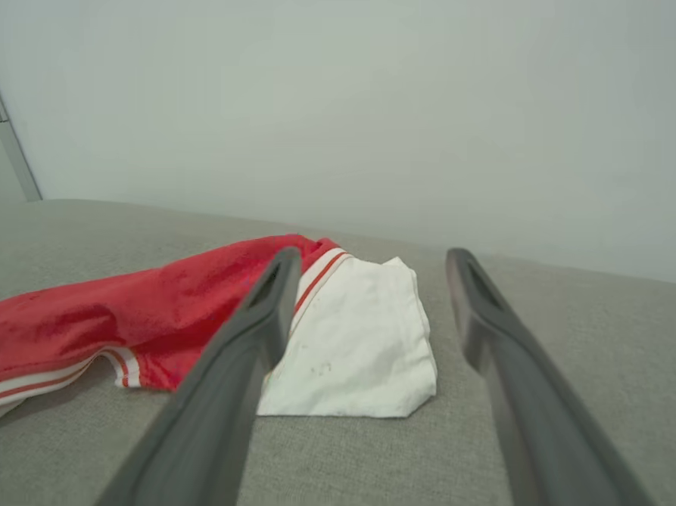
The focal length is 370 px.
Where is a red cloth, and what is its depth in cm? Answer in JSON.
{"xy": [143, 318], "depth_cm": 25.2}
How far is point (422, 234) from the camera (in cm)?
63.8
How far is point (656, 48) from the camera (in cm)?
45.2
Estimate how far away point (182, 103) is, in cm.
65.0
